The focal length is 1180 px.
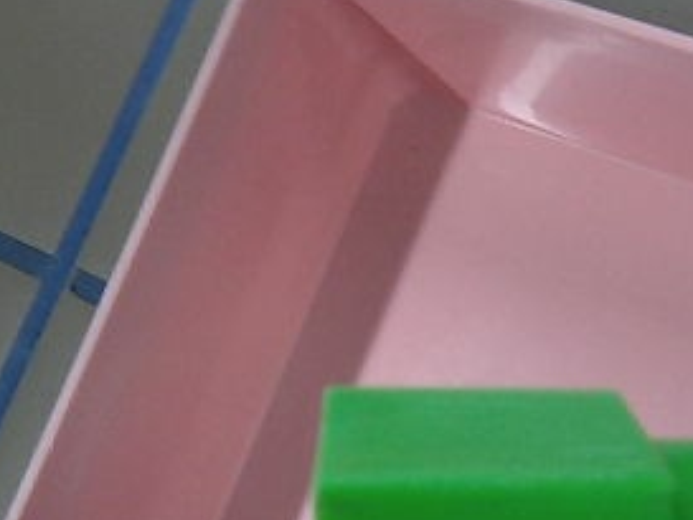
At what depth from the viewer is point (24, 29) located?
0.492 meters

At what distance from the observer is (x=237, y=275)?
373 millimetres

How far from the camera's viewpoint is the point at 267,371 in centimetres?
40.9

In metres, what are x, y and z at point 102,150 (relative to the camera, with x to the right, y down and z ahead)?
(-0.093, -0.042, 0.467)

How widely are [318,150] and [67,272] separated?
0.413ft

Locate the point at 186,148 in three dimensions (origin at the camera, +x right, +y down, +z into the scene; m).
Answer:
(-0.043, -0.030, 0.331)

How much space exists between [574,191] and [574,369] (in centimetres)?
6.0

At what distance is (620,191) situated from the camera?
383 millimetres

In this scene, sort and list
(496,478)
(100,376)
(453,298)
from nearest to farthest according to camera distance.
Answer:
(496,478), (100,376), (453,298)

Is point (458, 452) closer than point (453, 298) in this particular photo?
Yes

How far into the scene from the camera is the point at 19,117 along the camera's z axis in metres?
0.484

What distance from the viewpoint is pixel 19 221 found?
1.555 ft

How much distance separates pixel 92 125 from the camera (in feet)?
1.544

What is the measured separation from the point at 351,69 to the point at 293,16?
43 mm

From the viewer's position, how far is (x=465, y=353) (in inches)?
15.38

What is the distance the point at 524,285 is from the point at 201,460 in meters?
0.120

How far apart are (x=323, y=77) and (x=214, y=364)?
0.097 m

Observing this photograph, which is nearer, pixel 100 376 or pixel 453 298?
pixel 100 376

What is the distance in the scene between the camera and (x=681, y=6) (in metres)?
0.391

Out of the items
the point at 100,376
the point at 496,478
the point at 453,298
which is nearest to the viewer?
the point at 496,478

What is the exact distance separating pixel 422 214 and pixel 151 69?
5.11 inches

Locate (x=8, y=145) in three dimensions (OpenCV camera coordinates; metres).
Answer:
(-0.132, -0.045, 0.483)
